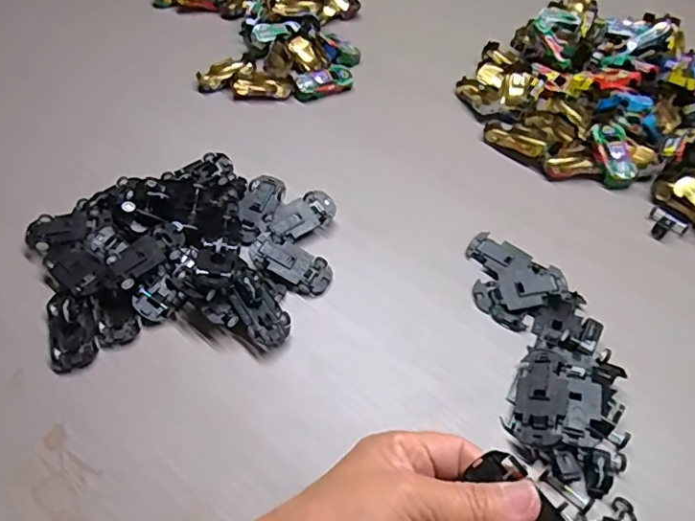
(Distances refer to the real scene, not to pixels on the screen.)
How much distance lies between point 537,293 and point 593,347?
52 mm

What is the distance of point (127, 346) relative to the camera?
36.8 cm

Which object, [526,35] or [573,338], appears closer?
[573,338]

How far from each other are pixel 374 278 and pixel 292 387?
0.358 ft

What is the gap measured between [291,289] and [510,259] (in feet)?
0.559

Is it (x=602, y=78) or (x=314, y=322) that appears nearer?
(x=314, y=322)

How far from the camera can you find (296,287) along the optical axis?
40.4cm

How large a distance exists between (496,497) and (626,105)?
1.437 feet

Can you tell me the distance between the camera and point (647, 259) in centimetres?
45.0

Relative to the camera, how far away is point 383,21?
2.187 ft

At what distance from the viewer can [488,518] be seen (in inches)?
9.20

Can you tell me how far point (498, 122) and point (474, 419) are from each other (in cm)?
31.3

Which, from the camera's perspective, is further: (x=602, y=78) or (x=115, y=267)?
(x=602, y=78)

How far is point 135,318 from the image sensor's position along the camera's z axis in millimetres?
373

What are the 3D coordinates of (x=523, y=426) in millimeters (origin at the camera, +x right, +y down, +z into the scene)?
(109, 103, 340)

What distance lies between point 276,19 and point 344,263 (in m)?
0.347

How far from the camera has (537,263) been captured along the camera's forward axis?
421 millimetres

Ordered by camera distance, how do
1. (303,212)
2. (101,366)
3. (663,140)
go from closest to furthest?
(101,366)
(303,212)
(663,140)

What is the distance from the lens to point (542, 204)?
48.3 cm

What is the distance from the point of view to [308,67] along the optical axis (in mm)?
580

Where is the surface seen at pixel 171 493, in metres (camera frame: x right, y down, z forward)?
(-0.105, 0.139, 0.315)

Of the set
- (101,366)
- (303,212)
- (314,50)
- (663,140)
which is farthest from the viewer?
(314,50)

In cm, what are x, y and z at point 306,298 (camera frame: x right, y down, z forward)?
(-3.1, 2.8, 40.1)
